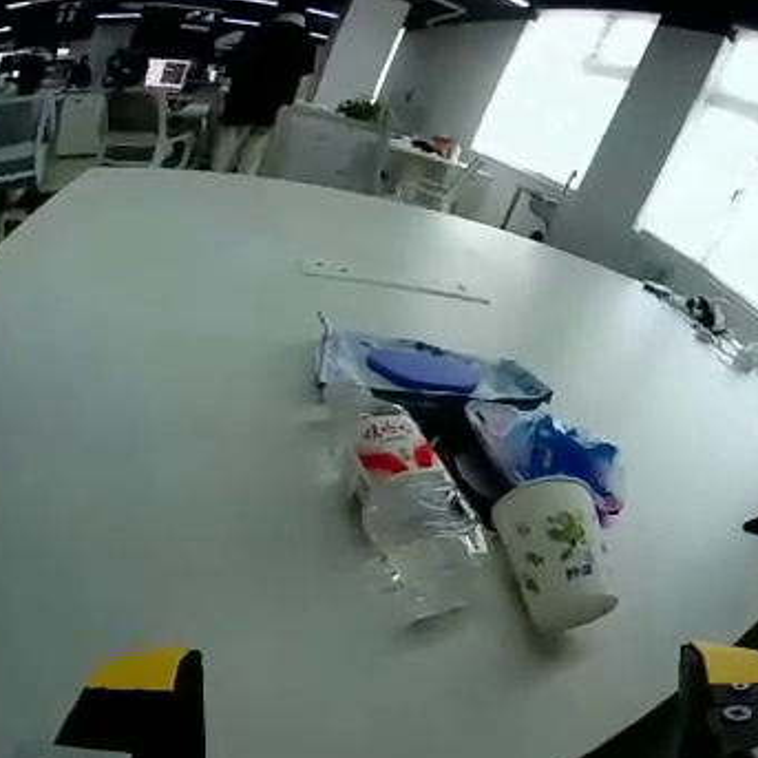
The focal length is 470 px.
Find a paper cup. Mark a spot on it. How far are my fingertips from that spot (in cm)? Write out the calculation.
Where the fingertips would meet: pixel (431, 628), depth ≈ 12.4 cm
Paper cup: pixel (546, 518), depth ≈ 27.5 cm
Forward = object depth − fingertip depth = 27.5 − 12.4 = 15.1 cm
Right of the fingertips ≈ 6.7 cm
Down from the fingertips ≈ -0.8 cm
Distance = √(forward² + right² + down²) = √(15.1² + 6.7² + (-0.8)²) = 16.5 cm
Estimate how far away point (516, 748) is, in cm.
20.6
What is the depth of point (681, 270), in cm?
240.8
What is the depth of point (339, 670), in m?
0.211
